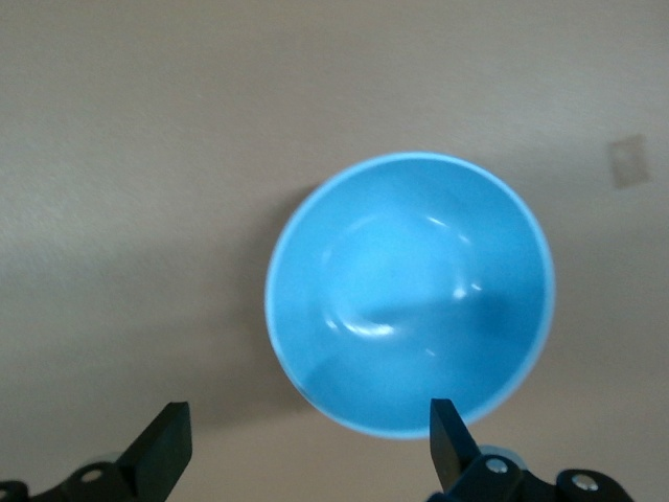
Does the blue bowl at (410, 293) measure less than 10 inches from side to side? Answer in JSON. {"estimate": true}
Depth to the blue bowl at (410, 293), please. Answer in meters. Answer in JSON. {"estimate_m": 0.239}
